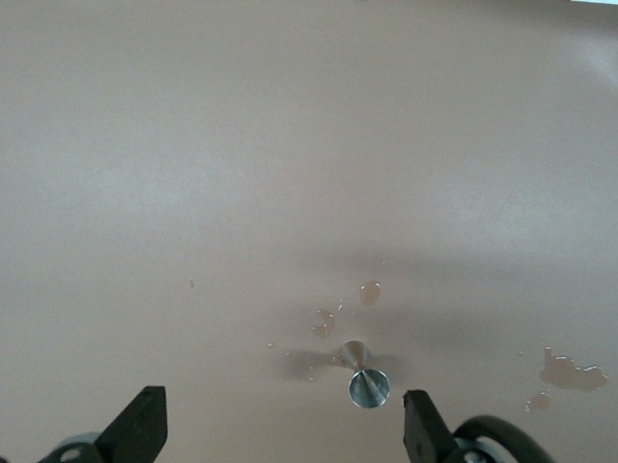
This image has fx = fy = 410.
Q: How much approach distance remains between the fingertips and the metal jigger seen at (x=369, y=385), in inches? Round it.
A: 12 in.
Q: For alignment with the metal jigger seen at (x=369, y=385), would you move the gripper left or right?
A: Right.
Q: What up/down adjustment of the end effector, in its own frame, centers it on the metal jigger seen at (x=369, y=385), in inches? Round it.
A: Down 5 in.
